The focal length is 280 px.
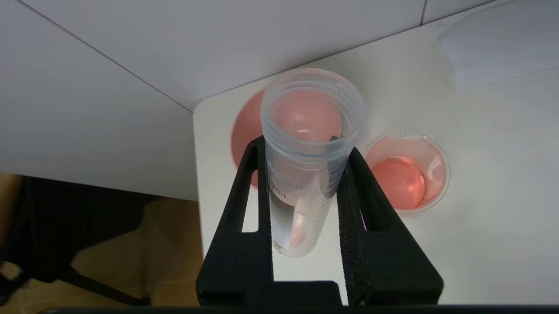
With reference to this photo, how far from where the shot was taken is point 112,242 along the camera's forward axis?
1.432 metres

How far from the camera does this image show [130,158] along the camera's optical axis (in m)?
0.658

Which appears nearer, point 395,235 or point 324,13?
point 395,235

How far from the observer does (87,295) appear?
4.504 ft

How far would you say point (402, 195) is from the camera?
1.179ft

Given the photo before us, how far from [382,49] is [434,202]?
0.753 feet

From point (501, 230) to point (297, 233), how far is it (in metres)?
0.311

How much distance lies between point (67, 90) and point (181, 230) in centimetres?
103.4

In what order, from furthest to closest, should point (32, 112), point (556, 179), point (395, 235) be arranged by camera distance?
1. point (32, 112)
2. point (556, 179)
3. point (395, 235)

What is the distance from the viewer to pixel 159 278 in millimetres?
1290

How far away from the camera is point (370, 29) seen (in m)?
0.400

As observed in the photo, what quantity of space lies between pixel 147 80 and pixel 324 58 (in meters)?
0.269

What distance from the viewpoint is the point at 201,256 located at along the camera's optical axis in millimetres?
1246

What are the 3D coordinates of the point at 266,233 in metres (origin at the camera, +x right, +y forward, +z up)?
(-0.003, 0.079, -0.022)

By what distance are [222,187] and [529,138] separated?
0.411 meters

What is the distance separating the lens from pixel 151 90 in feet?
1.417

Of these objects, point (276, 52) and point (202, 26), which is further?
point (276, 52)

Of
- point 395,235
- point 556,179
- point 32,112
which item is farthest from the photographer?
point 32,112

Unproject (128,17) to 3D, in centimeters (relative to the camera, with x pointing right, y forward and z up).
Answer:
(-16.1, 30.4, 15.0)

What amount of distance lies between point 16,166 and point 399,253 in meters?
0.738

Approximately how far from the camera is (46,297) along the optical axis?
1455 millimetres

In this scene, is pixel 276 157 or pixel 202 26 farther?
pixel 202 26

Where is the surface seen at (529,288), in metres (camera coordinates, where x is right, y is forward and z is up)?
(0.270, 0.299, -0.143)
